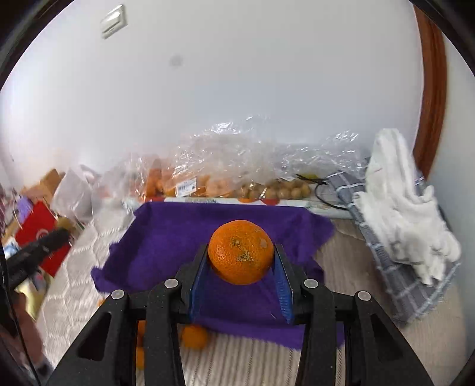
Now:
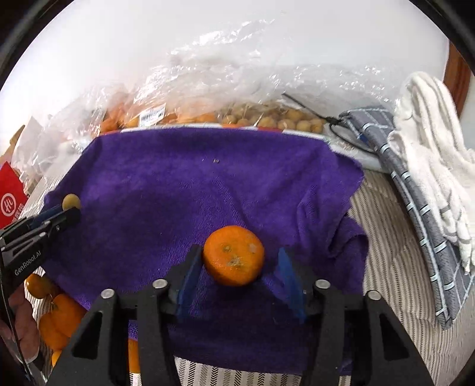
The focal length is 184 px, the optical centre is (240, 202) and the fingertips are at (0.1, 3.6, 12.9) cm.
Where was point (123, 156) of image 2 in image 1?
[170, 220]
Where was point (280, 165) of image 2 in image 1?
[275, 227]
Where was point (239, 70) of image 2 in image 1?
[247, 151]
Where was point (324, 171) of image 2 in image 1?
[304, 229]
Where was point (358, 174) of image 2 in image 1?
[330, 228]
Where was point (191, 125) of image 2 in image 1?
[218, 200]
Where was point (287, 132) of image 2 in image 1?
[281, 203]
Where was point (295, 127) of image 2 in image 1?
[289, 194]
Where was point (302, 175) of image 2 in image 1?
[288, 234]
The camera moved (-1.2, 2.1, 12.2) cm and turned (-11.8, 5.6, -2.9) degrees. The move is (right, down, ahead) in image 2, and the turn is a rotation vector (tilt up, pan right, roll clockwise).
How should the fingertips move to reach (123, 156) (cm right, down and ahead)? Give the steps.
Same point in image 1: (170, 220)
Lens distortion: too large to triangulate
Estimated depth ≈ 21.4 cm
Right of the camera ≈ -16.4 cm
Down from the camera ≈ -6.3 cm
From the fingertips = (right, down, depth) − fingertips = (-16.4, -6.3, 21.4) − (0.1, 3.6, 12.9) = (-16.5, -9.9, 8.5) cm
Between the fingers? no
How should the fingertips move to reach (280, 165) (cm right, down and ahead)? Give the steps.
Same point in image 1: (275, 227)
Lens distortion: too large to triangulate
Estimated depth ≈ 18.4 cm
Right of the camera = (x − centre x) × depth ÷ focal length = (280 − 240) × 18.4 ÷ 184 = 4.0 cm
Down from the camera = (y − centre y) × depth ÷ focal length = (165 − 202) × 18.4 ÷ 184 = -3.7 cm
From the fingertips = (right, down, depth) − fingertips = (4.0, -3.7, 18.4) − (0.1, 3.6, 12.9) = (3.9, -7.3, 5.5) cm
Between the fingers? no
